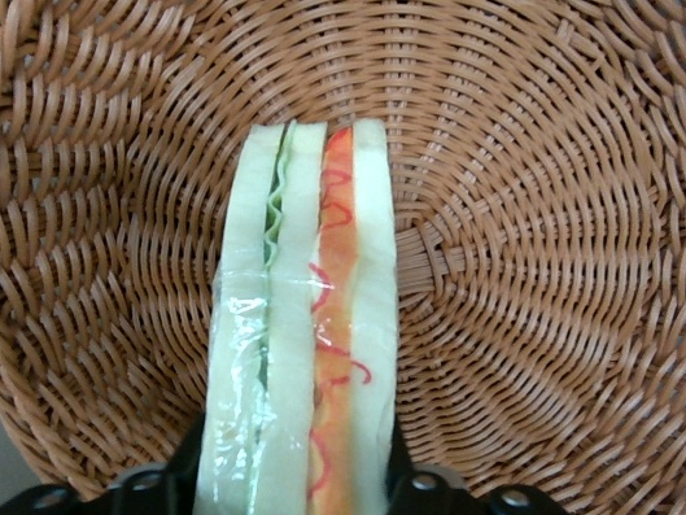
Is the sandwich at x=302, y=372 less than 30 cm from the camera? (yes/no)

yes

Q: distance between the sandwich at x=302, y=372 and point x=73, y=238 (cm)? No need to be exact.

11 cm

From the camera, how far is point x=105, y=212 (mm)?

193 mm

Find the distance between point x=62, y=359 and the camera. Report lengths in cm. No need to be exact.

18 cm

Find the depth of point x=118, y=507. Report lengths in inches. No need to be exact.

4 in

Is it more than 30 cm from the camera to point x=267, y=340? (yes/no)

no

